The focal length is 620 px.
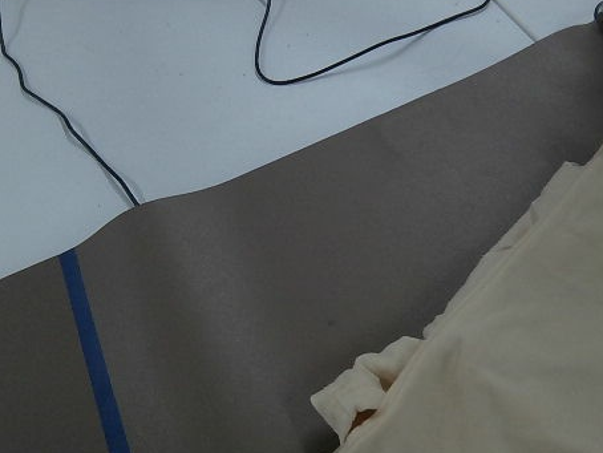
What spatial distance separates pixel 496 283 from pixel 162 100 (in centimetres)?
39.1

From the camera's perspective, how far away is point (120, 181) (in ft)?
1.744

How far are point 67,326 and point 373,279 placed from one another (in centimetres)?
16.9

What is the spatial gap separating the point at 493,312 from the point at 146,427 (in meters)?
0.178

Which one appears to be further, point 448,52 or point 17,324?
point 448,52

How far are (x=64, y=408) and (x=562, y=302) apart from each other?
0.256 m

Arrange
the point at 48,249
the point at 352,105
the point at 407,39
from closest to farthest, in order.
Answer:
the point at 48,249
the point at 352,105
the point at 407,39

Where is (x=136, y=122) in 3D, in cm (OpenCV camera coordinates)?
(-15.1, -9.4, 57.6)

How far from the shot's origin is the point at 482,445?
0.884ft

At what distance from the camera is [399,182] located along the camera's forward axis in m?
0.358

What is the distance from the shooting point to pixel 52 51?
65.4 cm

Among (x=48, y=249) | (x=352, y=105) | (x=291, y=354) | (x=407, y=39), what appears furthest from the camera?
(x=407, y=39)

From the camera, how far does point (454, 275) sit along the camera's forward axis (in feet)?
1.050

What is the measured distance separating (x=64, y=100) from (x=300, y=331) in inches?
16.11

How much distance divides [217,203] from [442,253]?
5.32 inches

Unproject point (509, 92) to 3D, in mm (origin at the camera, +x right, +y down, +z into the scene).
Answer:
(129, -83, 384)

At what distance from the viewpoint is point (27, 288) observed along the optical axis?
1.173 ft

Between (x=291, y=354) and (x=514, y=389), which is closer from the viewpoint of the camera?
(x=514, y=389)

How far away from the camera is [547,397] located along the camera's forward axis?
0.277m

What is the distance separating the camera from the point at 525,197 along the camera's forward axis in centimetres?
34.1

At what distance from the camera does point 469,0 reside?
0.599m

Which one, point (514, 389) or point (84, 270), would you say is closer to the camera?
point (514, 389)

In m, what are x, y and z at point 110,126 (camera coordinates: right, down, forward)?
(-0.175, -0.091, 0.578)
